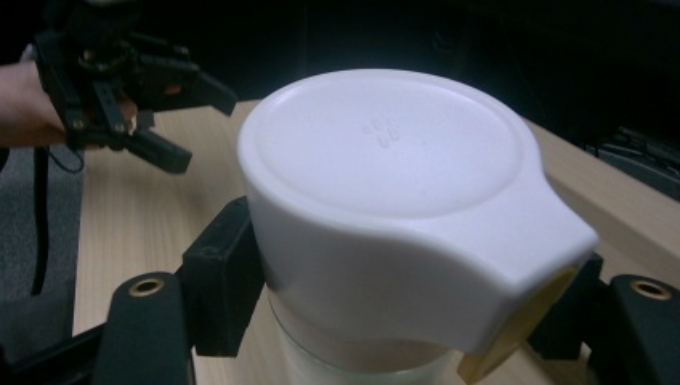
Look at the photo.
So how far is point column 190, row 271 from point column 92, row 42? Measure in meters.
~0.227 meters

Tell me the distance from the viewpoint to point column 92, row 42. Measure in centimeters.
~22.0 centimeters

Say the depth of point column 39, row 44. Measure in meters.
~0.218 meters

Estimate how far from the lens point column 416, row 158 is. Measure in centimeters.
~6.6 centimeters

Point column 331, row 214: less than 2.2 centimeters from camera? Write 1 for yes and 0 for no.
0

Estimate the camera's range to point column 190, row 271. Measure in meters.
~0.069 meters

